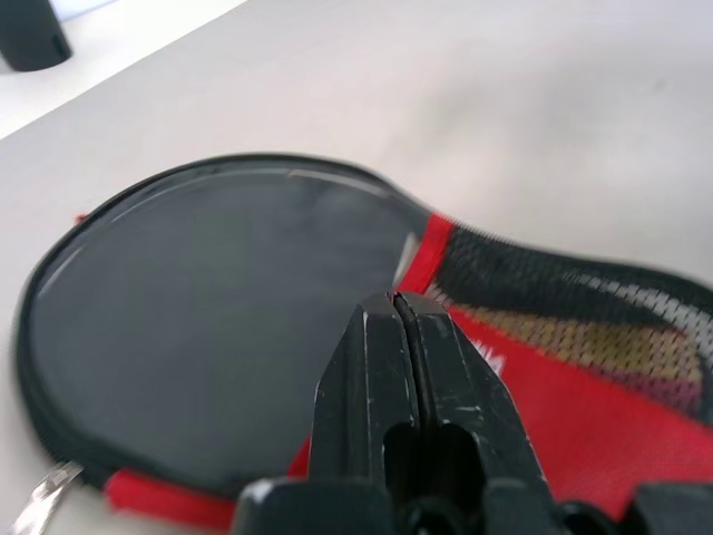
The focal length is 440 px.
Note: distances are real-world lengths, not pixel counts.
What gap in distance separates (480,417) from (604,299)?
0.380 ft

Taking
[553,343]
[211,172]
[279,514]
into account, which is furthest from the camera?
[211,172]

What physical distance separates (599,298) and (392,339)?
0.374ft

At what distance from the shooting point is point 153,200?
199 mm

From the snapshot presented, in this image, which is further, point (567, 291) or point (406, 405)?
point (567, 291)

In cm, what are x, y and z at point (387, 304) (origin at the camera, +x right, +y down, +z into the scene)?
(0.6, 0.7, 8.1)

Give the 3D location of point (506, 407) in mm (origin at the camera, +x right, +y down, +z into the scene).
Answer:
(22, 20, 63)

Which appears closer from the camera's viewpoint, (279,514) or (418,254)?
(279,514)

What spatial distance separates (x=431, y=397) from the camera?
6.3 cm

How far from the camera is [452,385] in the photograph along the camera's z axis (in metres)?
0.065

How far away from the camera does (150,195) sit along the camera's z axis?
20.1 cm

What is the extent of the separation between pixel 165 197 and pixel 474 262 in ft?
0.458

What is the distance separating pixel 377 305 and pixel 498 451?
1.29 inches

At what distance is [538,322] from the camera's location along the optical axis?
14.9 centimetres

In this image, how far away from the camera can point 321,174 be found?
0.205 meters

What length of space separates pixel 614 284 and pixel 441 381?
121mm

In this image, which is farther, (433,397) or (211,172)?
(211,172)

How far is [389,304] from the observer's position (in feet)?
0.267

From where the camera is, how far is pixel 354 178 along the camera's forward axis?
0.204 meters

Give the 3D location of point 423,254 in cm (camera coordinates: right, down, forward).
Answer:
(2.6, -0.5, 16.8)

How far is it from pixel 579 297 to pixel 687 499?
11.2 centimetres

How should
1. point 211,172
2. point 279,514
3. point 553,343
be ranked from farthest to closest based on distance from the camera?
point 211,172 → point 553,343 → point 279,514

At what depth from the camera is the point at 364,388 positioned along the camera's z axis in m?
0.063
